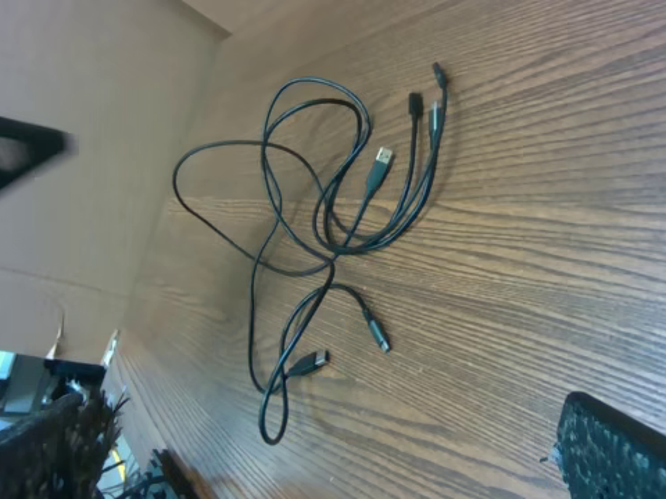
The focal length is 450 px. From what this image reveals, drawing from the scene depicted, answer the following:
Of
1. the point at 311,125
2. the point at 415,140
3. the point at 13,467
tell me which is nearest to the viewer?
the point at 13,467

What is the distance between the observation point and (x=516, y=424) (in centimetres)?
27.0

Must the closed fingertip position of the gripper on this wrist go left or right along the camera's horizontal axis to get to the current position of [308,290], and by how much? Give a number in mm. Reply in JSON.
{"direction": "left", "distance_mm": 27}

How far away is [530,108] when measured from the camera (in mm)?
328

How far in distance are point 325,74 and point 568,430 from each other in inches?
22.44

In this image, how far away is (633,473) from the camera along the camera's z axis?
0.071 meters

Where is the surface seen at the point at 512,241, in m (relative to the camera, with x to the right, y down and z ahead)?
(0.124, -0.005, 0.307)

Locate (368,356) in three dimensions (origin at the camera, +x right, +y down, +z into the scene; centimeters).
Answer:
(3.0, 9.1, 38.1)

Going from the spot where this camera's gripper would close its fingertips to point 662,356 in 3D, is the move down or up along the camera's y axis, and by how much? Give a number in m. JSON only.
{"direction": "down", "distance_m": 0.020}

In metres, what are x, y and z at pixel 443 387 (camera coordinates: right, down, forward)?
(0.078, 0.097, 0.316)

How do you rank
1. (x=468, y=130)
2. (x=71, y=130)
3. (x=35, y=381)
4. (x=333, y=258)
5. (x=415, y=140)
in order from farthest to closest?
(x=35, y=381), (x=71, y=130), (x=333, y=258), (x=415, y=140), (x=468, y=130)

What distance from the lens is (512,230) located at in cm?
31.0

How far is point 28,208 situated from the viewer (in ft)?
2.787

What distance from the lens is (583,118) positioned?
0.964ft

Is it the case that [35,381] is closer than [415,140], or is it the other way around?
[415,140]

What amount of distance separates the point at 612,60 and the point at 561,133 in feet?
0.180

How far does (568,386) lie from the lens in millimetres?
254

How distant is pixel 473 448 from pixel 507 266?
4.76 inches

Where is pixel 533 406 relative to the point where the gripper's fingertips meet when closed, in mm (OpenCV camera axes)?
(118, 59, 170)

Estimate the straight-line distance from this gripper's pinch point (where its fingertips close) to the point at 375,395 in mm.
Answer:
282

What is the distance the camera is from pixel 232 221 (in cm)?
67.8

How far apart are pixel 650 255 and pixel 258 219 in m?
0.464

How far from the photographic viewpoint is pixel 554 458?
9.79 inches

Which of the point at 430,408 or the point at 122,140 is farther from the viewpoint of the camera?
the point at 122,140

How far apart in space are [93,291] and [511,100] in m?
0.880

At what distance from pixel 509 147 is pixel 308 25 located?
46.7 centimetres
